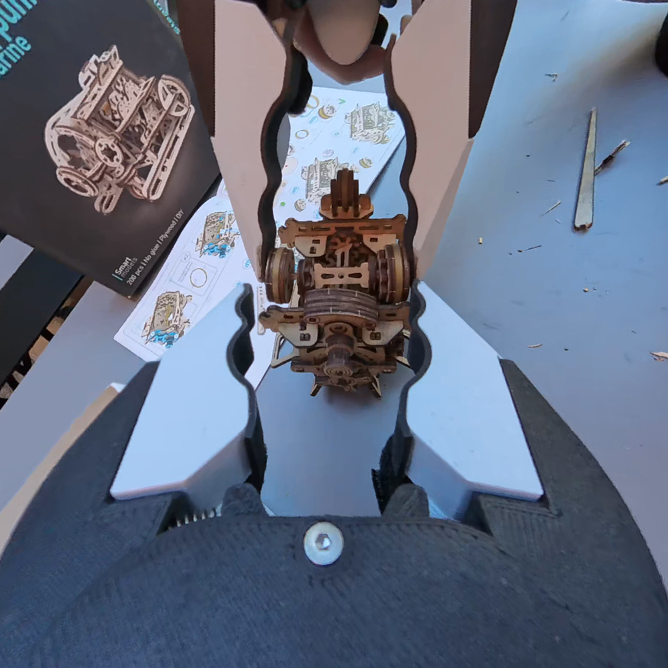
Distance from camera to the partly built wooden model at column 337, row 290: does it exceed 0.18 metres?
No.
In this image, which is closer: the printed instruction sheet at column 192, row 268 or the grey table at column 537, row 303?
The grey table.
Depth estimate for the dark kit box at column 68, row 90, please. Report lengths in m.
0.207 metres.
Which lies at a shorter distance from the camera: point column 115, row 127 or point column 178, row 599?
Point column 178, row 599.
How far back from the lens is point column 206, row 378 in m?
0.086 metres.
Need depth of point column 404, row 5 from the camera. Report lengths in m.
0.296 metres.
